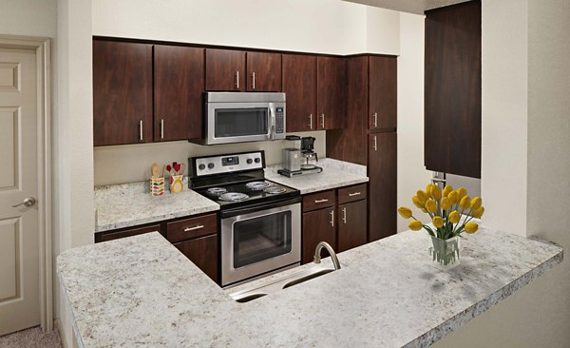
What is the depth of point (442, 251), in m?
1.289
